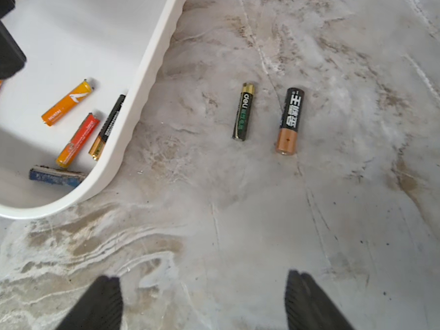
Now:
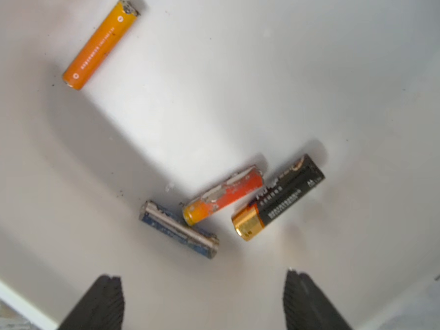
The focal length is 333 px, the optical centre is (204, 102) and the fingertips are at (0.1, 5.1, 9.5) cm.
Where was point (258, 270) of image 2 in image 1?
[105, 170]
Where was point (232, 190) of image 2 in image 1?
[80, 131]
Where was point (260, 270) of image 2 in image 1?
[106, 169]
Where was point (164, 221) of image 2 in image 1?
[45, 171]
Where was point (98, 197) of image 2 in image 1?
[2, 176]
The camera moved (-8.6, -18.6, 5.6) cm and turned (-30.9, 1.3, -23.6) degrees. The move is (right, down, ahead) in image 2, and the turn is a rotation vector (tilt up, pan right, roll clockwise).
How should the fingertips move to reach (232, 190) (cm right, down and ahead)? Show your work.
Match in image 1: (80, 131)
Lens distortion: small
With the camera's turn undone = (80, 131) rotated by (30.9, -1.3, 23.6) degrees = (91, -122)
Shift in y = -122 − 190 = -312 px
Pixels from centre = -122 − 102 = -224 px
Depth = (focal length × move down − pixels from centre × move ahead) / shift = (333 × (-18.6) − (-224) × 5.6) / (-312) = (-6193.8 − (-1254.4)) / (-312) = -4939.4 / (-312) = 15.8 cm
Right of the camera ≈ 1.3 cm
Down from the camera ≈ 3.9 cm
Offset = (right, down, depth) − fingertips = (1.3, 3.9, 15.8) − (0.1, 5.1, 9.5) = (1.2, -1.2, 6.3) cm
Between the fingers? no
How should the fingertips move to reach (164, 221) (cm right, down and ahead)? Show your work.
Match in image 1: (45, 171)
Lens distortion: small
With the camera's turn undone = (45, 171) rotated by (30.9, -1.3, 23.6) degrees = (44, -91)
Shift in y = -91 − 221 = -312 px
Pixels from centre = -91 − 102 = -193 px
Depth = (focal length × move down − pixels from centre × move ahead) / shift = (333 × (-18.6) − (-193) × 5.6) / (-312) = (-6193.8 − (-1080.8)) / (-312) = -5113 / (-312) = 16.4 cm
Right of the camera ≈ -2.0 cm
Down from the camera ≈ 5.5 cm
Offset = (right, down, depth) − fingertips = (-2.0, 5.5, 16.4) − (0.1, 5.1, 9.5) = (-2.1, 0.4, 6.9) cm
Between the fingers? no
